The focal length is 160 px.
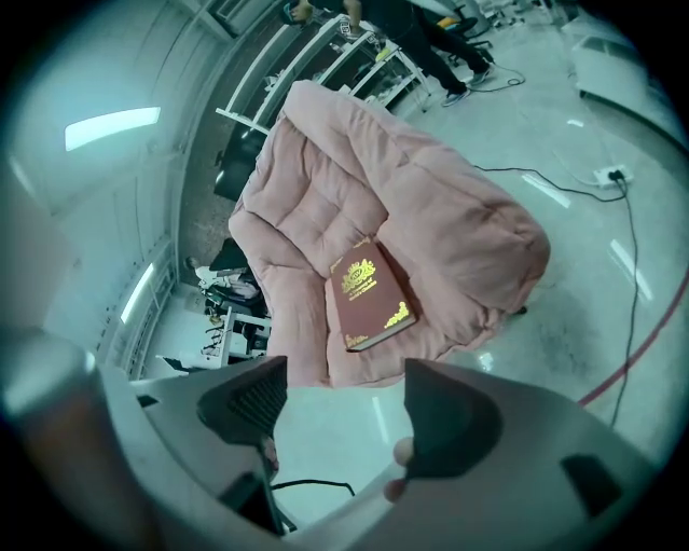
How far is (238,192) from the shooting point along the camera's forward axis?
225.9 cm

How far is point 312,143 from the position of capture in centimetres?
42.5

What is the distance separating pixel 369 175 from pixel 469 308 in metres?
0.316

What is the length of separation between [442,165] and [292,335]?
0.476m

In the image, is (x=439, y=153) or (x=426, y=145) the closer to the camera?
(x=439, y=153)

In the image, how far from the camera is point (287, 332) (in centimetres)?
43.3

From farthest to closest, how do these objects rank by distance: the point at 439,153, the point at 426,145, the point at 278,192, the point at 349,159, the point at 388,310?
1. the point at 278,192
2. the point at 349,159
3. the point at 388,310
4. the point at 426,145
5. the point at 439,153

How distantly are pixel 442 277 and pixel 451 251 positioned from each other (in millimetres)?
129

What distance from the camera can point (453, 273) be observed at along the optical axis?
0.170m

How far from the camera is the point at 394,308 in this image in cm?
30.6

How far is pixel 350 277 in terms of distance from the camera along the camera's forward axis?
429mm

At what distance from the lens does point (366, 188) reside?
0.431 meters

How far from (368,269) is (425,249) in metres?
0.211

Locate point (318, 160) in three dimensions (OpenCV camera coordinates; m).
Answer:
(-0.080, -0.356, 0.444)

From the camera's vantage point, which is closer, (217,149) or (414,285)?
(414,285)

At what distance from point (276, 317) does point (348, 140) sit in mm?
520

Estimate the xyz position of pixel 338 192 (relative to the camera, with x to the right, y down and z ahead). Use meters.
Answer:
(-0.020, -0.252, 0.467)

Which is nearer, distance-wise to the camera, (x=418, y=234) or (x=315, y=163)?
(x=418, y=234)

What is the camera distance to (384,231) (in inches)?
17.15

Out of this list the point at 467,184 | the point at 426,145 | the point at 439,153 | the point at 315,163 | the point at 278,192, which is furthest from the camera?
the point at 278,192

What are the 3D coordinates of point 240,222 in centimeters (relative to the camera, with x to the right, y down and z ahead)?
(-42.1, -21.7, 59.0)

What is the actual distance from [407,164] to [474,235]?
0.153 metres

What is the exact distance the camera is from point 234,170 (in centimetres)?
200.4
